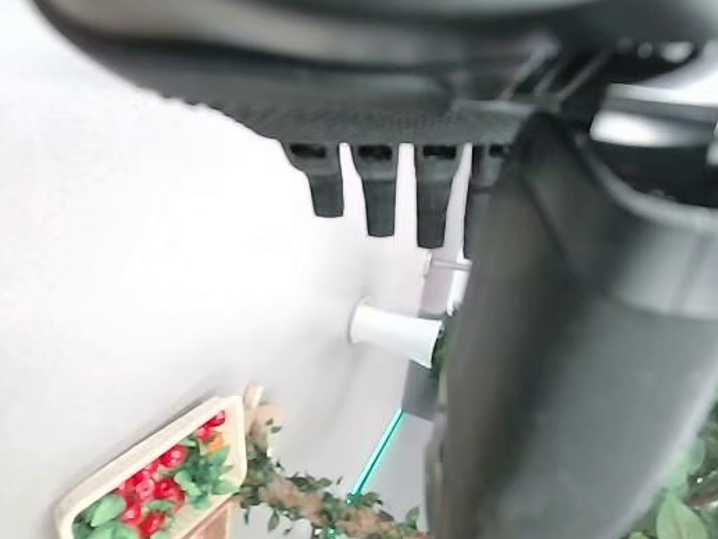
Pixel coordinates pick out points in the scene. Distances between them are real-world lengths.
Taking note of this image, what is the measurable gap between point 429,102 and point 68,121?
2.834ft

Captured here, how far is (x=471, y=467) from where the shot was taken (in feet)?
0.233

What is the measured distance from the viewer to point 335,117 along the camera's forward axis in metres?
0.070

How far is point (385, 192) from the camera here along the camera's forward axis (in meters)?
0.177

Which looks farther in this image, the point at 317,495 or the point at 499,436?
the point at 317,495

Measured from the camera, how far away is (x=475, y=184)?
4.99 inches

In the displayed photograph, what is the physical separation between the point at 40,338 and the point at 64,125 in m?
0.362

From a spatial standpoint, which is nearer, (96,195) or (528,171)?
(528,171)

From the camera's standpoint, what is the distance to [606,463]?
0.058 m

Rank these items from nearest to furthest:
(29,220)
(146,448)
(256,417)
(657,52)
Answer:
(657,52), (29,220), (146,448), (256,417)

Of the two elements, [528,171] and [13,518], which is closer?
[528,171]

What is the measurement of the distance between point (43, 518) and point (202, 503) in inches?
13.11

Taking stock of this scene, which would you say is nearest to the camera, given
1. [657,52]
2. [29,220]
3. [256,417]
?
[657,52]

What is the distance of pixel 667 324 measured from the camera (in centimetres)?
4.7

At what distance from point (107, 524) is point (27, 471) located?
193mm

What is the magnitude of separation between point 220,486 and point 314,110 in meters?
1.239

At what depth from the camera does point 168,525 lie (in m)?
1.000

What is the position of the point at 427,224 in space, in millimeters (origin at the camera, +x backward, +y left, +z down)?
(-174, -28, -19)

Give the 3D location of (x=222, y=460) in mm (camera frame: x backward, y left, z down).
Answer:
(-1109, 348, 488)

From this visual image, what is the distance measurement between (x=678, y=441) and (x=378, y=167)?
122 mm

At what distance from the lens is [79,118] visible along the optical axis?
76.0 centimetres

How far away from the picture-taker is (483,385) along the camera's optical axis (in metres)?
0.067

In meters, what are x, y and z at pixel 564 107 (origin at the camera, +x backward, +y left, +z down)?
(-0.059, -0.030, -0.023)
